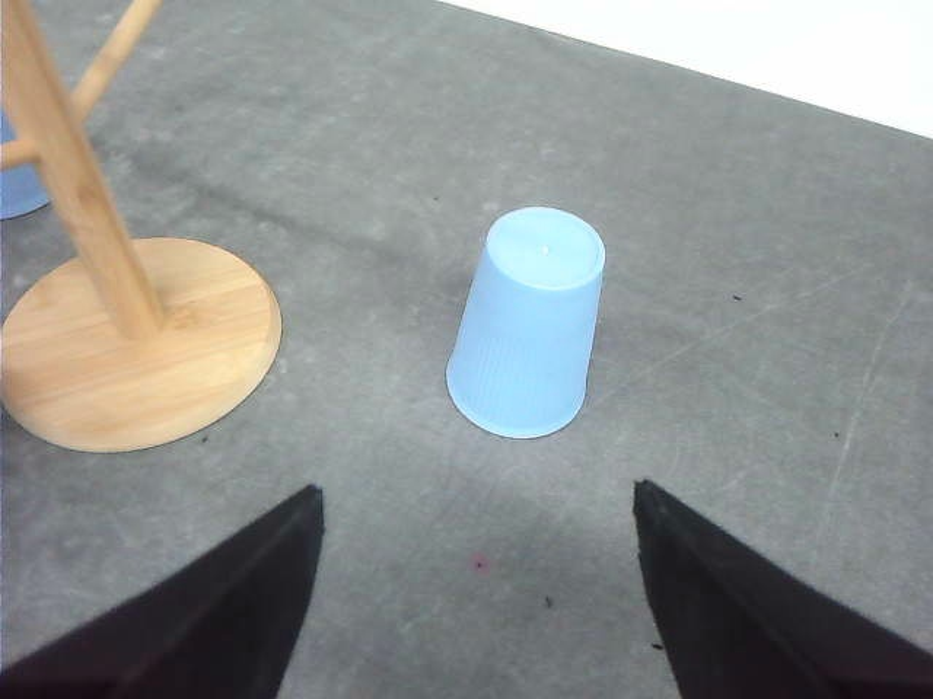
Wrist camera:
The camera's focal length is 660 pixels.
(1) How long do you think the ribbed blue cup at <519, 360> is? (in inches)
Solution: That's around 5.0in.
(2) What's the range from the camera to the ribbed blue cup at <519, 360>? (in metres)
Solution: I'd estimate 0.333m.
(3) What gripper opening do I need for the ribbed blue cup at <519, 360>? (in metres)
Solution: About 0.068m across.
